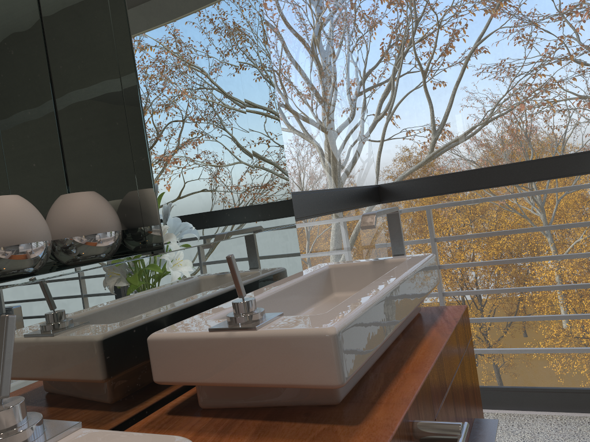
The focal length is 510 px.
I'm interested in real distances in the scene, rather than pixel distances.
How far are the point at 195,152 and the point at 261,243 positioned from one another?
1.14ft

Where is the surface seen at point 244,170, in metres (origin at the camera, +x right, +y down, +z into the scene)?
(-0.13, -0.11, 1.30)

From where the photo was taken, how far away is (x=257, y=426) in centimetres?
78

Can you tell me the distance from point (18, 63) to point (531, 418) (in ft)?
7.40

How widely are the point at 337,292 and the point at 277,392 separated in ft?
2.05

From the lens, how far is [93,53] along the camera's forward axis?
1.03 m

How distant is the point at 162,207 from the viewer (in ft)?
3.29

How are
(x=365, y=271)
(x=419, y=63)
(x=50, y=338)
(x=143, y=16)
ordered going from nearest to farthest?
(x=50, y=338) < (x=143, y=16) < (x=365, y=271) < (x=419, y=63)

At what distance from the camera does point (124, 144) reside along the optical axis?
102 centimetres

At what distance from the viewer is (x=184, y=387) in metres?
1.02

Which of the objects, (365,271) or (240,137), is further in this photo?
(365,271)

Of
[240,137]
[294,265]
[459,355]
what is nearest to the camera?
[459,355]

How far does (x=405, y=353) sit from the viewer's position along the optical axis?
3.38ft

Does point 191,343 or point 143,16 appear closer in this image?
point 191,343

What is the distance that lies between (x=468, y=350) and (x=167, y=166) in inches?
33.7

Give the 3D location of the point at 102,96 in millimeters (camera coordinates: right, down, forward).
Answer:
(-388, -240, 1032)

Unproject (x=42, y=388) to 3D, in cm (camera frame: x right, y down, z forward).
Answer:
(-37, 25, 75)

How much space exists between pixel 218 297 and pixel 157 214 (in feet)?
0.88

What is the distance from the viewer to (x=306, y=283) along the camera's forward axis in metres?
1.30

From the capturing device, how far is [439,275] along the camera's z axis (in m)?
6.64

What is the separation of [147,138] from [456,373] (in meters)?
0.82

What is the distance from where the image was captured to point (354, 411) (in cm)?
79

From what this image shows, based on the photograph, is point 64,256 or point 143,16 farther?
point 143,16
